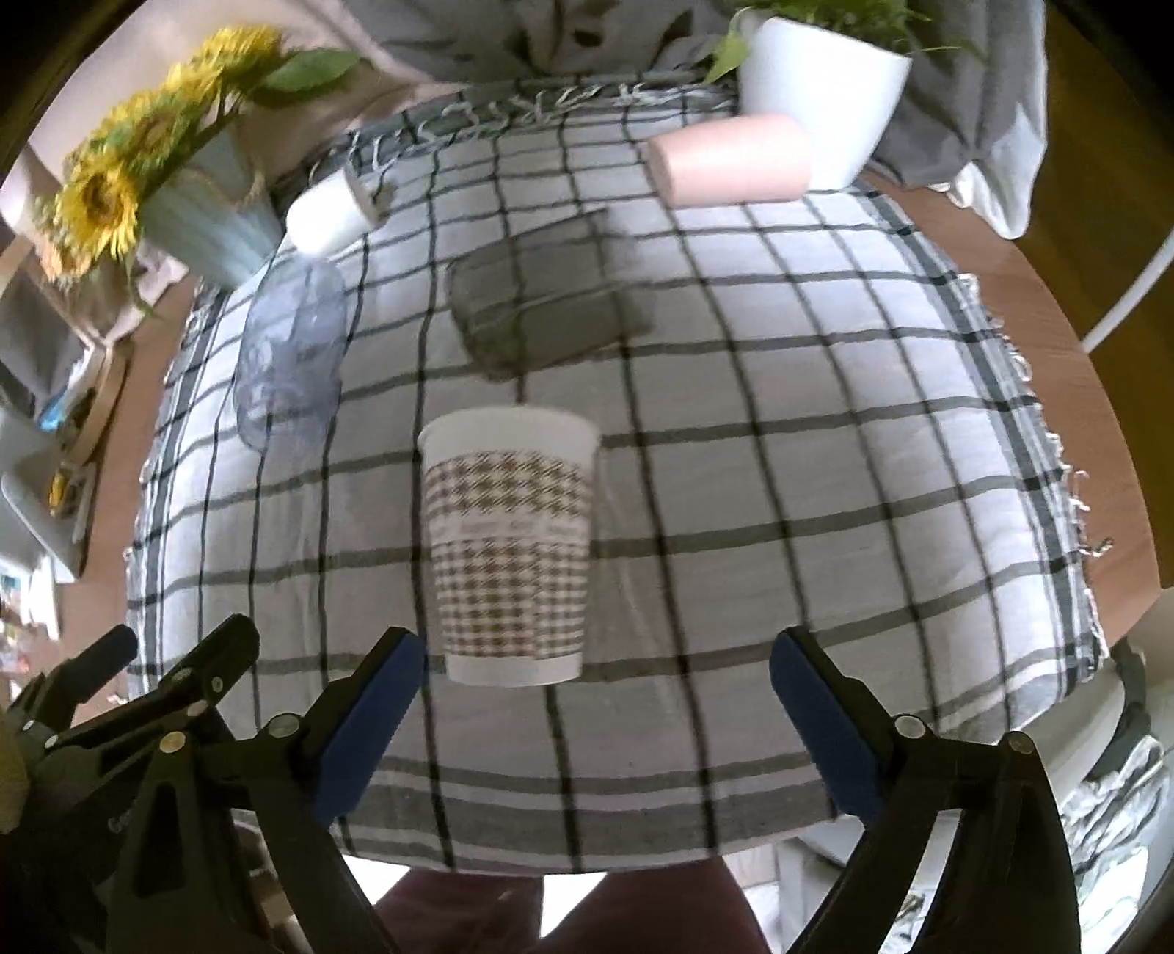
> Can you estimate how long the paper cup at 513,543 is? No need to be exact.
4 in.
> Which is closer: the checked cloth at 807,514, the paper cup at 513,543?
The paper cup.
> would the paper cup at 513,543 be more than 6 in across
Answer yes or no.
No.
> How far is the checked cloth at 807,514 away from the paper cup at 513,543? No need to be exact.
5 in.
